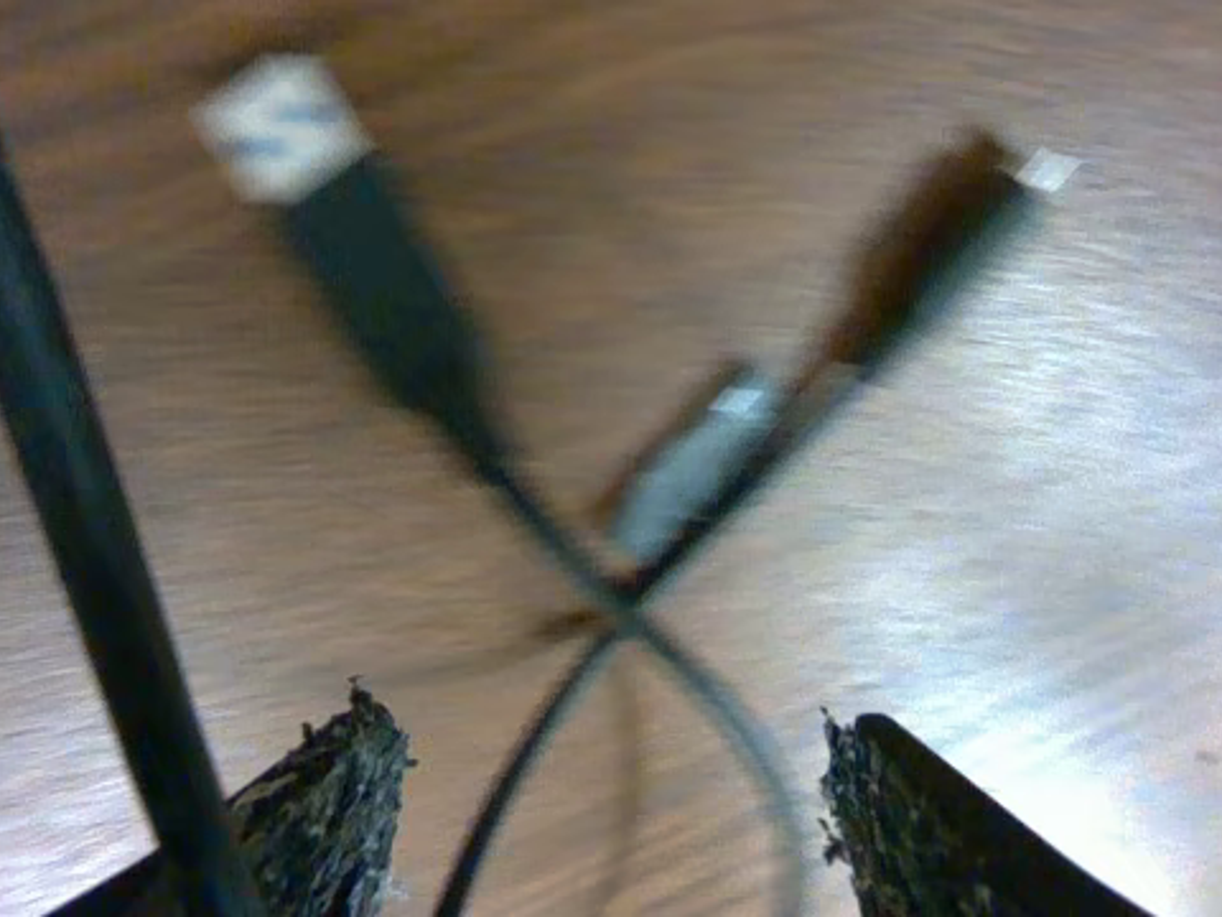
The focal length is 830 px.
Q1. how wide the silver-tipped plug is? In cm, please.
A1. 1.6 centimetres

